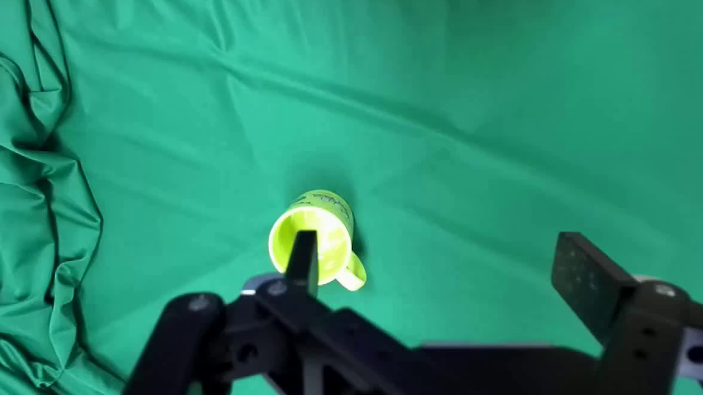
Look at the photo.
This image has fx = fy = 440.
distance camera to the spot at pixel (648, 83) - 485 millimeters.
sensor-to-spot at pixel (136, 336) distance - 592 millimeters.
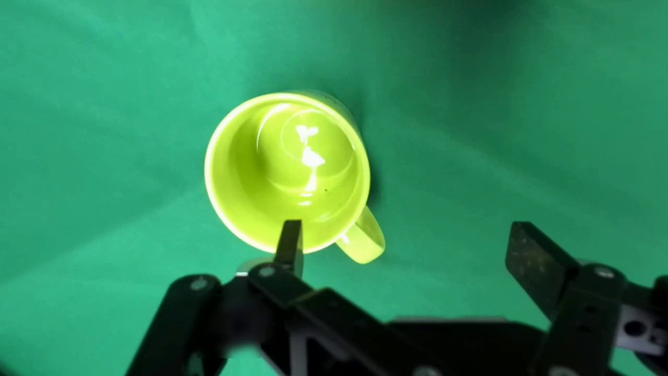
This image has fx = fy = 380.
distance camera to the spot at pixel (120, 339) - 341 millimeters.
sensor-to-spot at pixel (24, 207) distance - 305 millimeters.
